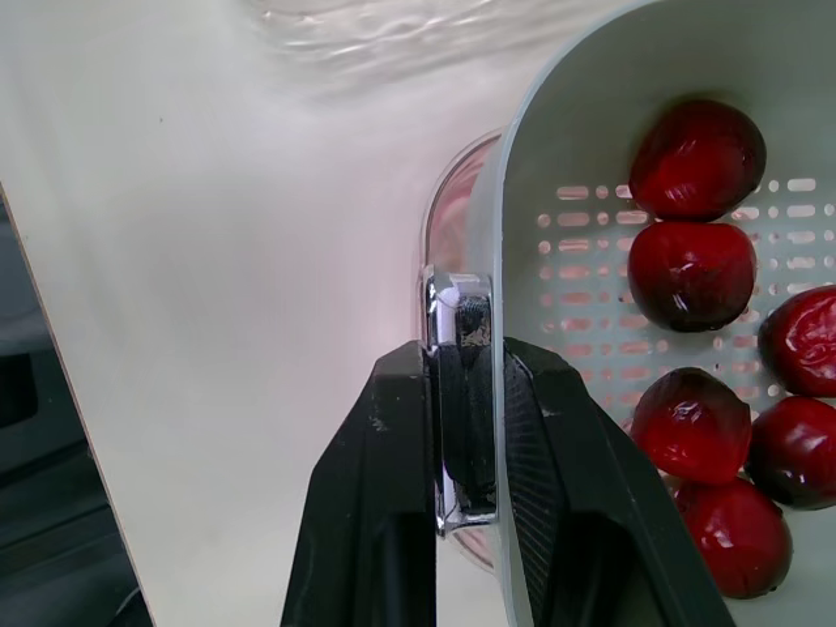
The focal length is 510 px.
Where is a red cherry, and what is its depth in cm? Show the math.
Location: (700, 162)
Edges: (645, 138), (752, 191)
Apparent size = √((752 − 645)² + (191 − 138)²) = 119 px
True size ≈ 3.0 cm
Depth = focal length × true size ÷ apparent size = 510 × 3.0 ÷ 119 = 12.9 cm
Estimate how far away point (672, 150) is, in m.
0.125
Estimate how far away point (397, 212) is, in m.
0.236
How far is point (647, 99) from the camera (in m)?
0.119
